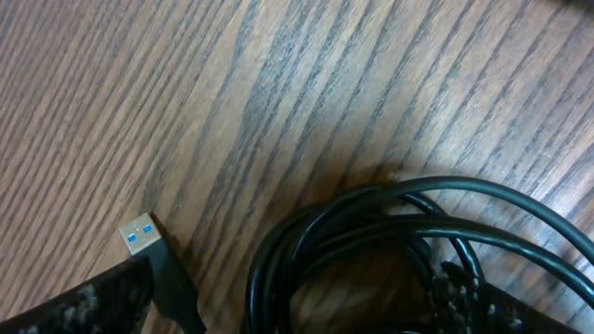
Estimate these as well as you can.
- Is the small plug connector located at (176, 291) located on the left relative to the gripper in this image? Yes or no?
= yes
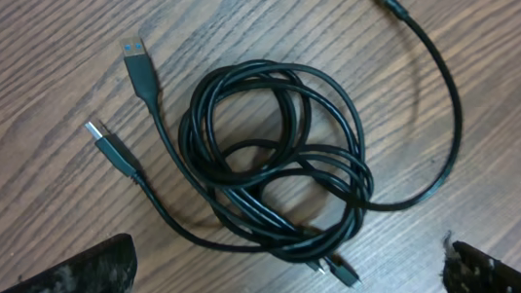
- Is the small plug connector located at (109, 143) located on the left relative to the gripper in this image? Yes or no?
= yes
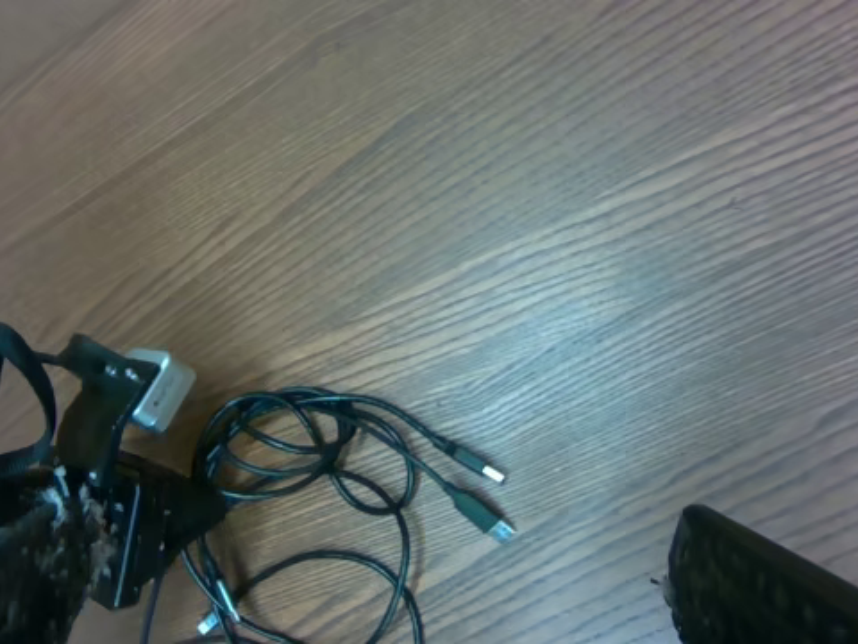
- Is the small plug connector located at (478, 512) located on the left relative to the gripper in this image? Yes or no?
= no
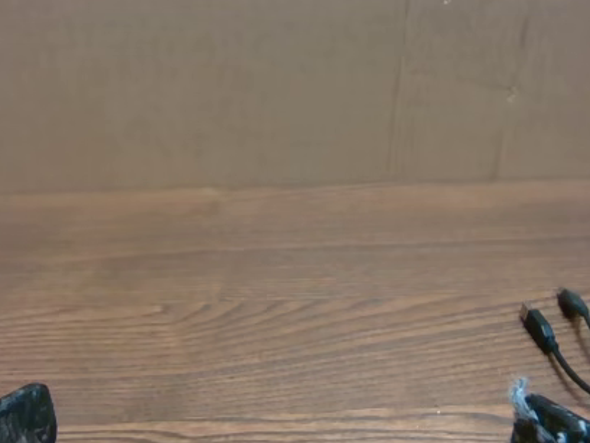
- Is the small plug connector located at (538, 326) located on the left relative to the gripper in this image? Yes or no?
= no
